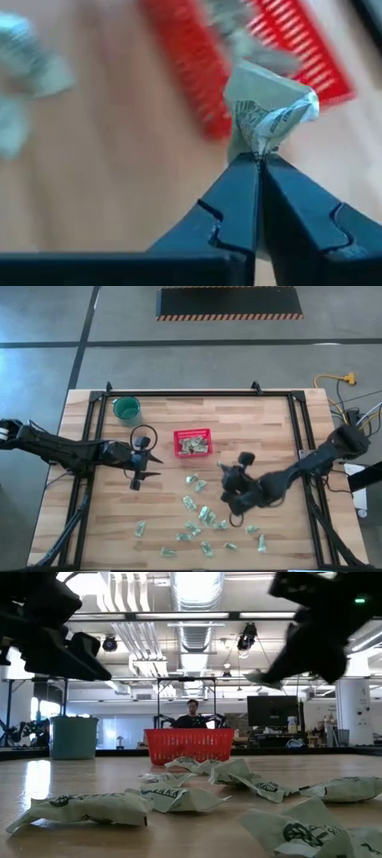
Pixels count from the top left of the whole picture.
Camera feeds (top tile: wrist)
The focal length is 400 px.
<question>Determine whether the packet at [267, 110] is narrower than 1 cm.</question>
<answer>no</answer>
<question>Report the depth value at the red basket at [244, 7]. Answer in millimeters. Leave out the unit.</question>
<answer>297</answer>
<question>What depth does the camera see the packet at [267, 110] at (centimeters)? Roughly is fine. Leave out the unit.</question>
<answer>11</answer>
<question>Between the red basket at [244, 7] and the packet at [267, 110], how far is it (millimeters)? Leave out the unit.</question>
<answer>202</answer>
